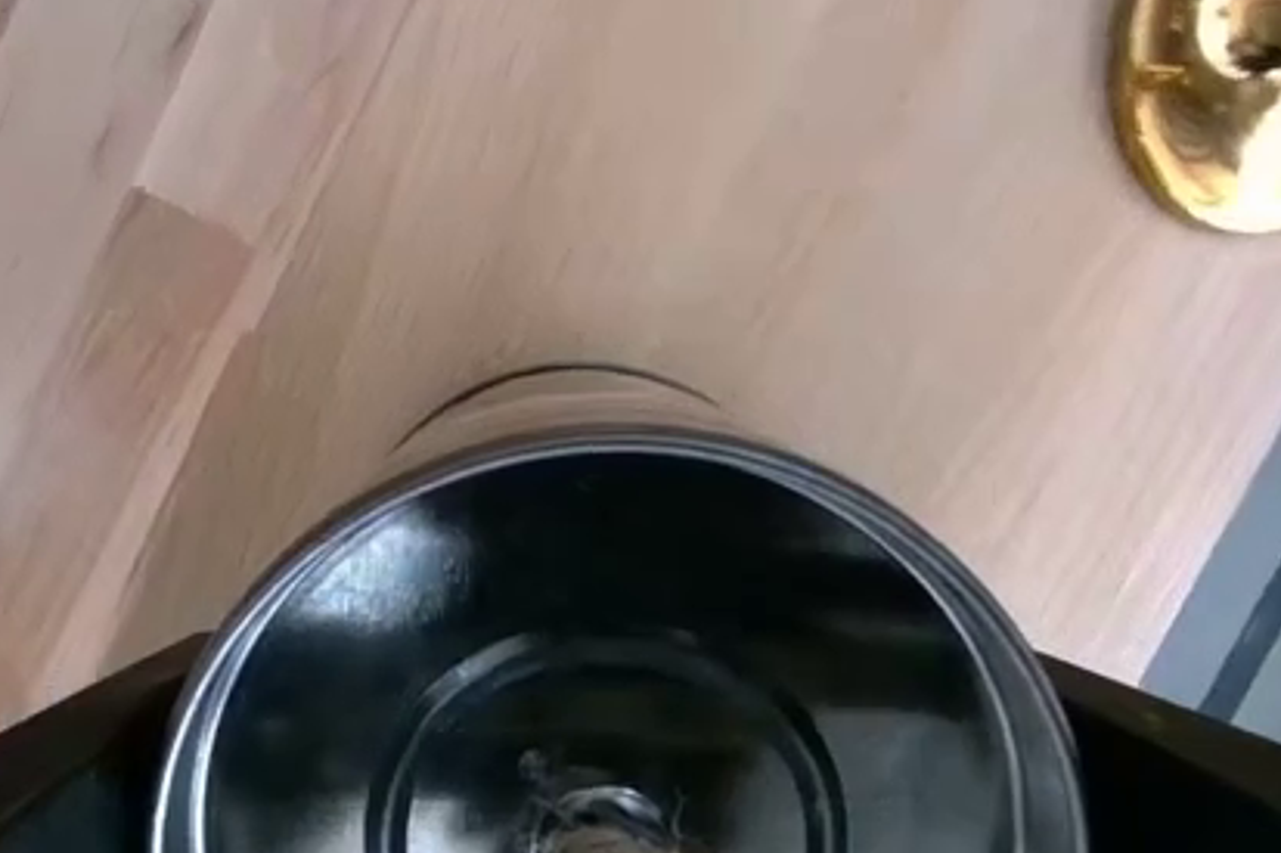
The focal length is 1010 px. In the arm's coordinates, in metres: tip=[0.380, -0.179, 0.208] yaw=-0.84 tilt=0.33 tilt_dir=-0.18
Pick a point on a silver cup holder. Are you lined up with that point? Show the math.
Silver cup holder: pixel (606, 749)
Spot straight below the gripper: (613, 673)
Offset right in the image ≈ -0.009 m
Offset up in the image ≈ 0.001 m
Image right, in the arm's axes = (cos(yaw), sin(yaw)) = (cos(-0.84), sin(-0.84)) = (0.667, -0.745)
Image up, in the arm's axes = (-sin(yaw), cos(yaw)) = (0.745, 0.667)
Move = offset right × image right + offset up × image up = -0.009 × (0.667, -0.745) + 0.001 × (0.745, 0.667) = (-0.005, 0.007) m
New position = tip + move = (0.380, -0.179) + (-0.005, 0.007) = (0.375, -0.172) m
Distance to move = √((-0.005)² + 0.007²) = 0.009 m
Lined up (within 0.02 m)? 0.009 < 0.02, so yes
